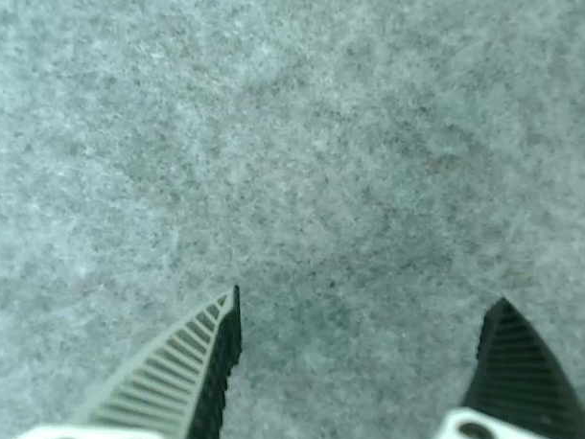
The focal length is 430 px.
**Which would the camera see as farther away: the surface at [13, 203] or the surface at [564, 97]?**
the surface at [564, 97]

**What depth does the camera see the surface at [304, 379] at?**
14.1 cm

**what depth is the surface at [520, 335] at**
9.7 cm

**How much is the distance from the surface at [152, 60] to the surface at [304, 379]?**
10.8 cm

